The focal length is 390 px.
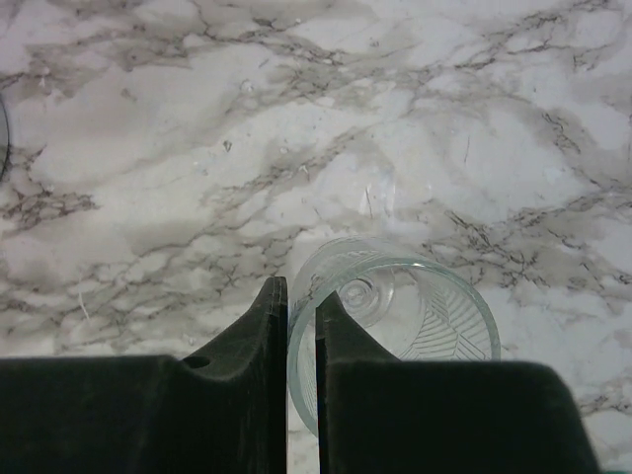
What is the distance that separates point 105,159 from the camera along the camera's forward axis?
279mm

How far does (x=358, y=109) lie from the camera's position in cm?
28.4

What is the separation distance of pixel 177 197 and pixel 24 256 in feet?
0.397

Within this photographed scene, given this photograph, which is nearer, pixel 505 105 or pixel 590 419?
pixel 590 419

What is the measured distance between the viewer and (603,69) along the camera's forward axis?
0.288m

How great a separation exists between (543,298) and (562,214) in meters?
0.066

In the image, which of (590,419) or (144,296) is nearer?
(590,419)

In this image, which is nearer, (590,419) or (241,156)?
(590,419)

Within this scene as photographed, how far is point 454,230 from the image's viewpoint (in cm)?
29.1

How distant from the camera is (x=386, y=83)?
0.929 feet

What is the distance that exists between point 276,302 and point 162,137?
8.44 inches

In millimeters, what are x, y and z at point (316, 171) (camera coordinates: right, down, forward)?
(-2, -50, 285)

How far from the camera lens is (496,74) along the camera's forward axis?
0.938 ft

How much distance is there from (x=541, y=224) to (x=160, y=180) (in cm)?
28.8

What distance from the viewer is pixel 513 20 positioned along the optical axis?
0.932ft

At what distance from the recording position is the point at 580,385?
0.987 ft

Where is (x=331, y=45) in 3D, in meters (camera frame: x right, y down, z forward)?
(0.009, -0.141, 0.281)
